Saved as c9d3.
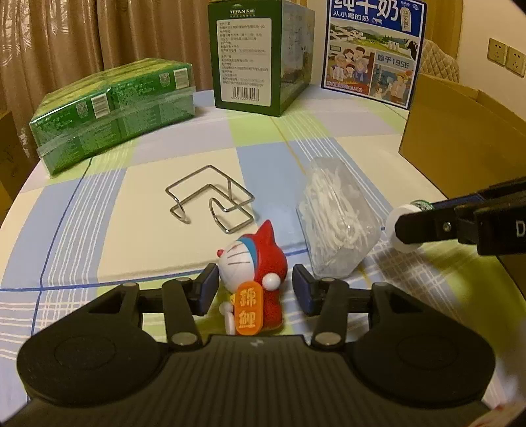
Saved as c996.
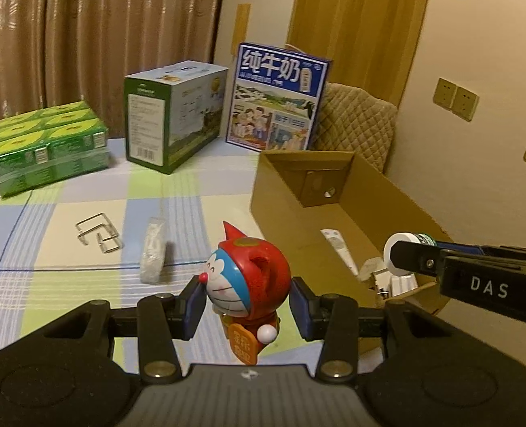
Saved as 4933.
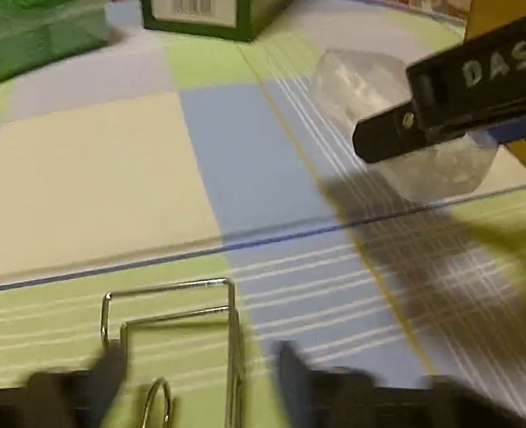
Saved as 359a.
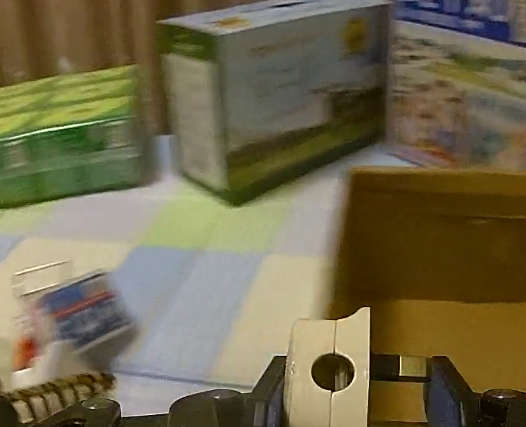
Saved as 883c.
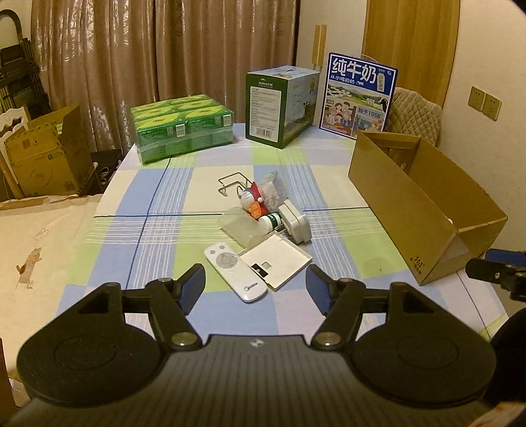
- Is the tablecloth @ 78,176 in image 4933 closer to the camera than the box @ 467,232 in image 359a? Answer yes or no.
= Yes
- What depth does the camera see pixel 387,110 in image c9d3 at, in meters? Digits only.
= 0.456
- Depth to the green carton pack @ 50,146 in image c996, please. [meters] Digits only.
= 0.482
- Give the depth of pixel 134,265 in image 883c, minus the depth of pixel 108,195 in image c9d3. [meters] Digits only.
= 0.112
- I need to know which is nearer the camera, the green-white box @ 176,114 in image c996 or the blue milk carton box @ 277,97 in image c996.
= green-white box
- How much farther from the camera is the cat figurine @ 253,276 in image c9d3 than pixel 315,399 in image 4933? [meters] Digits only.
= 0.033
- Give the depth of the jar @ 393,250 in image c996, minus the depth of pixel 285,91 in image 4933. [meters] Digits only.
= -0.180
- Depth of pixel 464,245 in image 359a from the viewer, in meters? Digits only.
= 0.447
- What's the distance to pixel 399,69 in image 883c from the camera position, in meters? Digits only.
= 0.713
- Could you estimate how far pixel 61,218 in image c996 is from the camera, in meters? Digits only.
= 0.462
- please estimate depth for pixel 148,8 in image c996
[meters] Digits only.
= 1.144
